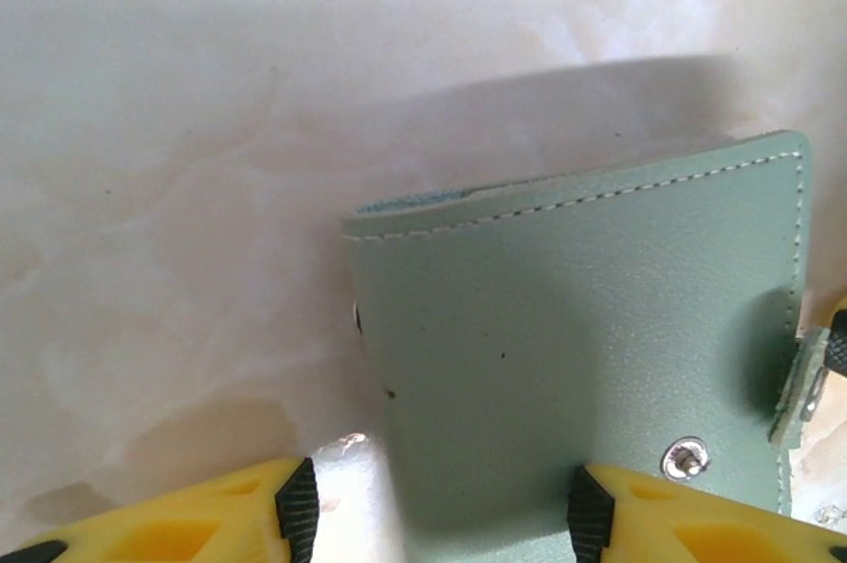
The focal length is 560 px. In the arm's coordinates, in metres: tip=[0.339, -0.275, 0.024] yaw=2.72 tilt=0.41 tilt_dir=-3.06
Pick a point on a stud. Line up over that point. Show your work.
Stud: at (687, 458)
Spot straight below the gripper: (446, 488)
Gap right in the image ≈ 0.043 m
Gap up in the image ≈ 0.002 m
Image right, in the arm's axes = (cos(yaw), sin(yaw)) = (cos(2.72), sin(2.72)) = (-0.912, 0.409)
Image up, in the arm's axes = (-sin(yaw), cos(yaw)) = (-0.409, -0.912)
Move = gap right × image right + gap up × image up = 0.043 × (-0.912, 0.409) + 0.002 × (-0.409, -0.912) = (-0.040, 0.016) m
Goal = tip + move = (0.339, -0.275) + (-0.040, 0.016) = (0.299, -0.259) m
Length of the move = √((-0.040)² + 0.016²) = 0.043 m
Already lined up (within 0.02 m)? 0.043 ≥ 0.02, so no
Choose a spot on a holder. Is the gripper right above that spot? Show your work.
Holder: at (592, 324)
Spot straight below the gripper: (446, 488)
Gap right in the image ≈ 0.021 m
Gap up in the image ≈ 0.030 m
Image right, in the arm's axes = (cos(yaw), sin(yaw)) = (cos(2.72), sin(2.72)) = (-0.912, 0.409)
Image up, in the arm's axes = (-sin(yaw), cos(yaw)) = (-0.409, -0.912)
Move = gap right × image right + gap up × image up = 0.021 × (-0.912, 0.409) + 0.030 × (-0.409, -0.912) = (-0.031, -0.019) m
Goal = tip + move = (0.339, -0.275) + (-0.031, -0.019) = (0.308, -0.294) m
Length of the move = √((-0.031)² + (-0.019)²) = 0.036 m
Lined up (within 0.02 m)? 0.036 ≥ 0.02, so no
